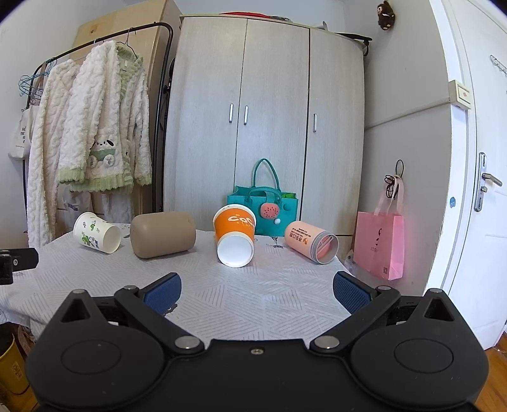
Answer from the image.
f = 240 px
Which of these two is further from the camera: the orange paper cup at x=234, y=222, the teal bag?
the teal bag

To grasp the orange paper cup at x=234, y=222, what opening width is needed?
6.5 centimeters

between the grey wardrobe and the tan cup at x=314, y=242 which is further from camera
the grey wardrobe

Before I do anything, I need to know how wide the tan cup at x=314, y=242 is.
5.7 centimeters

